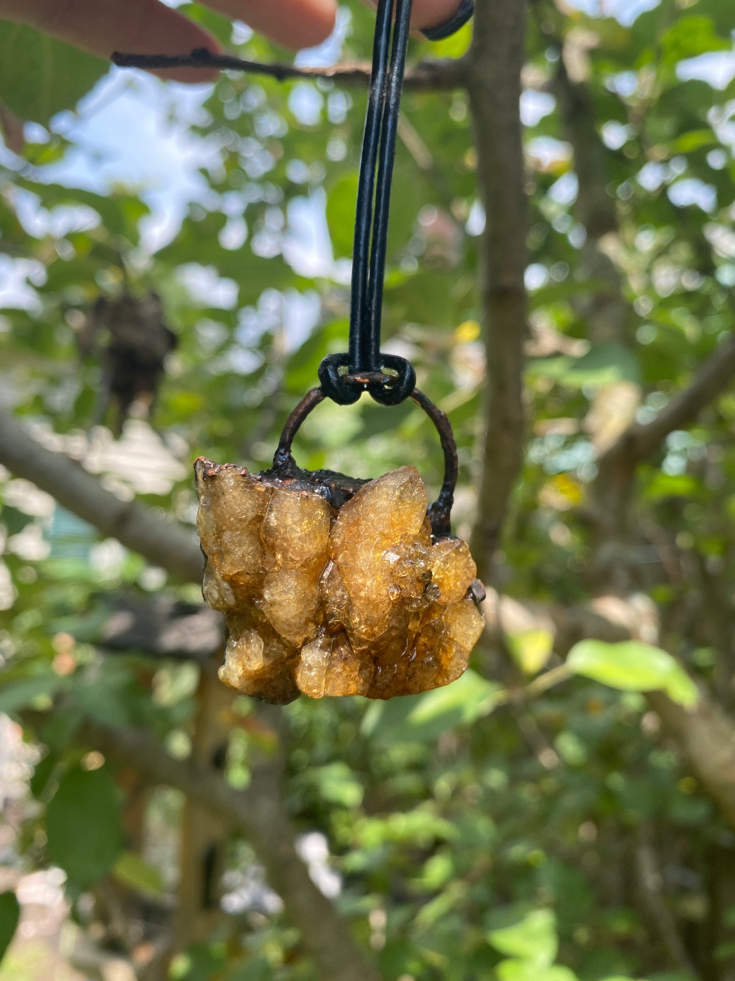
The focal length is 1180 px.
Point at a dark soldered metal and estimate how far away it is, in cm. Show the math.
Location: (352, 483)
Endpoints: (275, 450), (456, 474)
Size in pixels = sqrt((456 - 275)^2 + (474 - 450)^2) = 183 px
True size: about 2.8 cm
Distance = focal length * true size / size in pixels = 1180 * 2.8 / 183 = 18.1 cm
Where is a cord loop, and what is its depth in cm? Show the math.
Location: (370, 382)
Endpoints: (320, 379), (414, 381)
Size in pixels = sqrt((414 - 320)^2 + (381 - 379)^2) = 94 px
True size: about 1.4 cm
Distance = focal length * true size / size in pixels = 1180 * 1.4 / 94 = 17.6 cm
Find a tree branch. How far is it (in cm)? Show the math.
Location: (282, 72)
Endpoints: (112, 60), (465, 78)
Size in pixels = sqrt((465 - 112)^2 + (78 - 60)^2) = 353 px
True size: about 6.1 cm
Distance = focal length * true size / size in pixels = 1180 * 6.1 / 353 = 20.4 cm
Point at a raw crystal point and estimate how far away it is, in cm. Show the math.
Location: (332, 586)
Endpoints: (197, 525), (473, 645)
Size in pixels = sqrt((473 - 197)^2 + (645 - 525)^2) = 301 px
True size: about 4.4 cm
Distance = focal length * true size / size in pixels = 1180 * 4.4 / 301 = 17.2 cm
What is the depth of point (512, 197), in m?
0.23
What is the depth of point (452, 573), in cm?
17.8
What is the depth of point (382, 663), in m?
0.18
